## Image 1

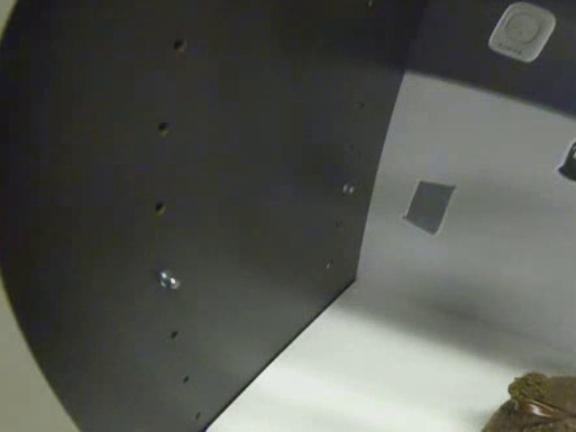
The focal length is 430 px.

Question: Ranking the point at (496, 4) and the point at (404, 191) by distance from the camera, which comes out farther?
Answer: The point at (404, 191).

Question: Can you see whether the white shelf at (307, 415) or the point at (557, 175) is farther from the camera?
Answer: The point at (557, 175).

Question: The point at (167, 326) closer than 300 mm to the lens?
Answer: Yes.

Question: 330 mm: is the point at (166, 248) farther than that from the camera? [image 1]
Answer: No.

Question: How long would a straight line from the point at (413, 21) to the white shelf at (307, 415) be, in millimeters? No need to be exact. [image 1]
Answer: 298 mm.

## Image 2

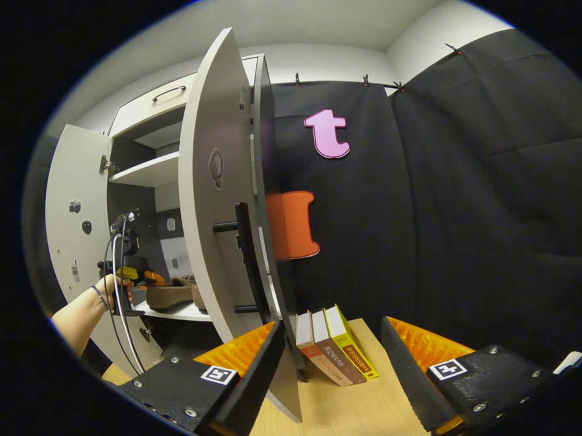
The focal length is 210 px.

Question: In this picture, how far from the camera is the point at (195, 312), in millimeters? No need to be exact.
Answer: 469 mm.

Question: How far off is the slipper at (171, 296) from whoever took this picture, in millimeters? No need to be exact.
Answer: 459 mm.

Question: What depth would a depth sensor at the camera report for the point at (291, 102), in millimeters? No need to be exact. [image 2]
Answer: 868 mm.

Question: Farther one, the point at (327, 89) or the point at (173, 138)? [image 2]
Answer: The point at (327, 89).

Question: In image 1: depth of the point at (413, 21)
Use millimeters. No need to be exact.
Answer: 265 mm.

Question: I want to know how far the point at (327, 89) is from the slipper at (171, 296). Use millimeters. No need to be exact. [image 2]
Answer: 1179 mm.

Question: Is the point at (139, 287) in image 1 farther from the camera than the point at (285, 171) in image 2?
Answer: No.

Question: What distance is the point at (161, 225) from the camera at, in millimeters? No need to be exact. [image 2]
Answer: 718 mm.

